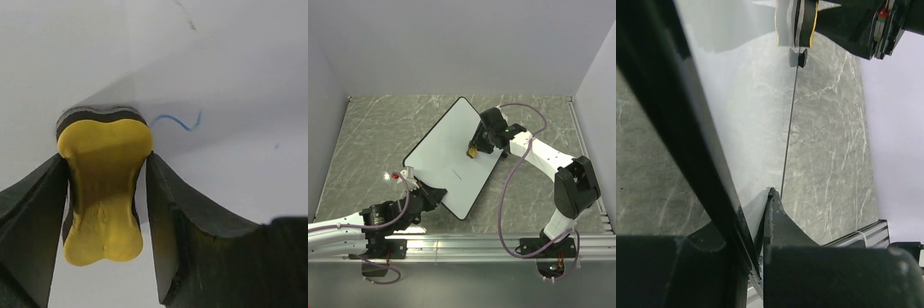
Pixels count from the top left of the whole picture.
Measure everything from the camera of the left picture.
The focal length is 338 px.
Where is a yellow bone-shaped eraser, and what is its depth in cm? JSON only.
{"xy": [104, 190], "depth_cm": 13.9}
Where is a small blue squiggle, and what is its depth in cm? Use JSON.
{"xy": [177, 120], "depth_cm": 15.6}
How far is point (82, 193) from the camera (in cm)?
13.7
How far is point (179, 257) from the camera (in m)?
0.071
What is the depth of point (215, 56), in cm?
14.5
